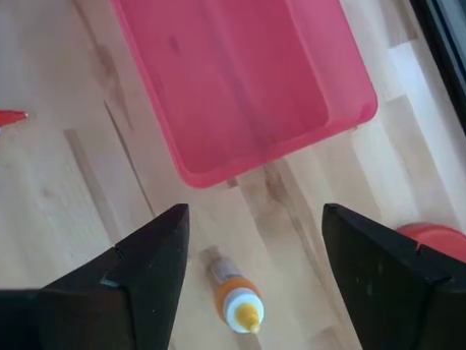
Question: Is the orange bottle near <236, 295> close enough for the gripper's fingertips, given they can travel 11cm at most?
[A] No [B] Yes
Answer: A

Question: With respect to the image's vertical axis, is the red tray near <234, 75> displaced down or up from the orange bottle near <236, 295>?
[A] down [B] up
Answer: B

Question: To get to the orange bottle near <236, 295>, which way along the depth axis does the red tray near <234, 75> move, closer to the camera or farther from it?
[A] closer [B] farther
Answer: A

